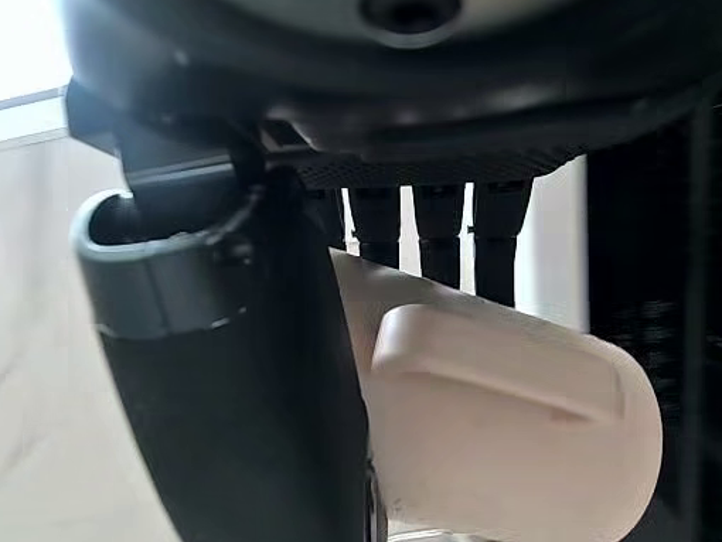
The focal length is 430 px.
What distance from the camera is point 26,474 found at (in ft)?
2.942

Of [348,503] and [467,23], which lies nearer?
[467,23]

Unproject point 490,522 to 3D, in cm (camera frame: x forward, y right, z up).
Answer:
(10.0, 3.2, -6.1)

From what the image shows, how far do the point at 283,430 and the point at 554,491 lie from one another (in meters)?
0.077

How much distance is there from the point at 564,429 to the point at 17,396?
108.2 cm

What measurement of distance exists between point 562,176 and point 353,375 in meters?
0.298

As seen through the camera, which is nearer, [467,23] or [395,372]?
[467,23]

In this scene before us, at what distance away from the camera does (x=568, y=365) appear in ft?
0.335

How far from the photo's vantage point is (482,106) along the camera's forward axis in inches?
1.92

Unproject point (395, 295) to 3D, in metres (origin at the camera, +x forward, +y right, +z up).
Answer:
(0.102, 0.009, -0.006)

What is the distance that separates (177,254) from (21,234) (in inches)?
38.14

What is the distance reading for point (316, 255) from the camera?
0.216 feet

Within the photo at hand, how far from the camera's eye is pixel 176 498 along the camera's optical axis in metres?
0.061

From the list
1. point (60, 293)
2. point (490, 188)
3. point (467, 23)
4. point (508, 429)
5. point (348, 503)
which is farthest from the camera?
point (60, 293)

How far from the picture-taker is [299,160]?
0.069 m

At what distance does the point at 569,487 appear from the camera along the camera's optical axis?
100mm

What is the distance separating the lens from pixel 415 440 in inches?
3.57
